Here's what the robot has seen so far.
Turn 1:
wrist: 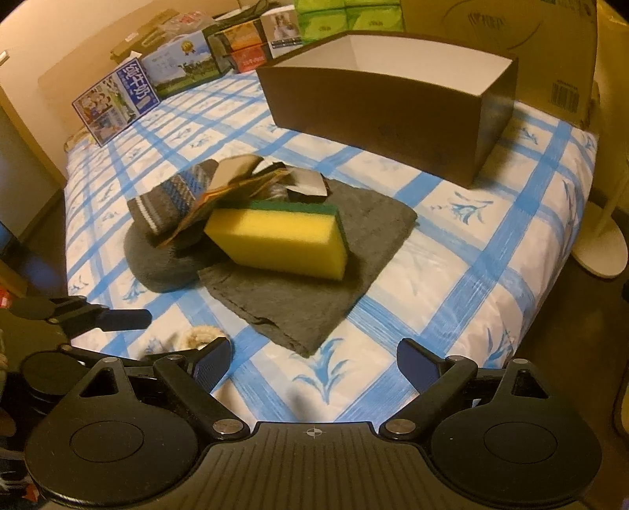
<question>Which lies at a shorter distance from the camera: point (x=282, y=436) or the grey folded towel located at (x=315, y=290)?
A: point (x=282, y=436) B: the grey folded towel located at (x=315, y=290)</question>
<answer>A: point (x=282, y=436)</answer>
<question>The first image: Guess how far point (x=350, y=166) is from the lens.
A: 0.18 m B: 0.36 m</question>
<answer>B: 0.36 m</answer>
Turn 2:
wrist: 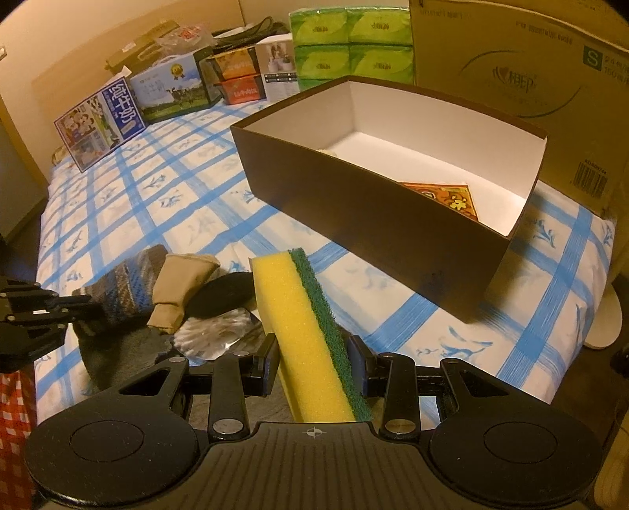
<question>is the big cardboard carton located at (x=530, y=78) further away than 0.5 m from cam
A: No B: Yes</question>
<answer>A: No</answer>
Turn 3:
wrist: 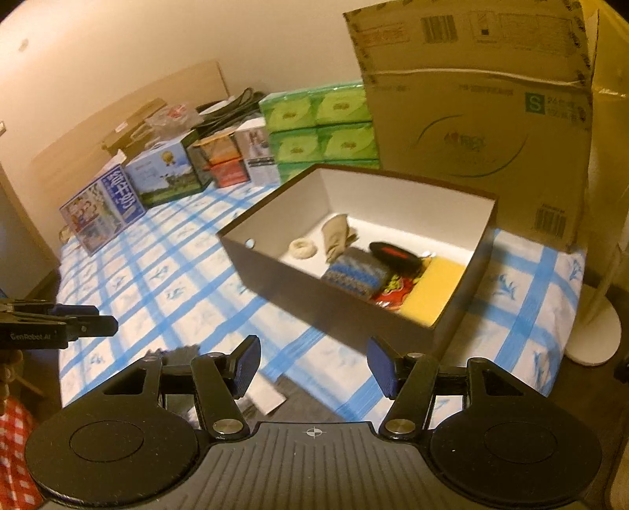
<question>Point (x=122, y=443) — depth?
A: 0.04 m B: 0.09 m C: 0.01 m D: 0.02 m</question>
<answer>A: 0.04 m</answer>
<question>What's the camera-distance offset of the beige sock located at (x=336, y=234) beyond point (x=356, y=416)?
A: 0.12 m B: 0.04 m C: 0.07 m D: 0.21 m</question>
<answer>D: 0.21 m</answer>
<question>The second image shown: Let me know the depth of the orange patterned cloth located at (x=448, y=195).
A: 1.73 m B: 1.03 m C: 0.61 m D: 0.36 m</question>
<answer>D: 0.36 m</answer>
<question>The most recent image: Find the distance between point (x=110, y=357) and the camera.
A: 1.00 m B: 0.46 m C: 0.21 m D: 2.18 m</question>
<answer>B: 0.46 m</answer>
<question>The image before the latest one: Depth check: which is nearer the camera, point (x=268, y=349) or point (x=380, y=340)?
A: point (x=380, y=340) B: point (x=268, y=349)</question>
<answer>B: point (x=268, y=349)</answer>
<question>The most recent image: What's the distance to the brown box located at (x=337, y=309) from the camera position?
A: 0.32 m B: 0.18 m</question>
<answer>A: 0.32 m</answer>
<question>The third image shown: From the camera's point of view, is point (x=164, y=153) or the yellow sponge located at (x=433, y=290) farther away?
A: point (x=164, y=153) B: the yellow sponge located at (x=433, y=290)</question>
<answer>A: point (x=164, y=153)</answer>
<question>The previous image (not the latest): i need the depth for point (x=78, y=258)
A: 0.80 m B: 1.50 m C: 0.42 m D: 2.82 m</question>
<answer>C: 0.42 m</answer>
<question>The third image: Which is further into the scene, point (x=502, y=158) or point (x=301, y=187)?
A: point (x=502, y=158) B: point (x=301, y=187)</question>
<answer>B: point (x=301, y=187)</answer>
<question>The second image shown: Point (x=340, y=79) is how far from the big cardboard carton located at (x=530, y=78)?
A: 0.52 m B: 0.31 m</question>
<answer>B: 0.31 m</answer>
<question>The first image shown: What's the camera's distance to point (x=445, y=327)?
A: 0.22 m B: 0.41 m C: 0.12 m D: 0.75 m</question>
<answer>A: 0.22 m</answer>
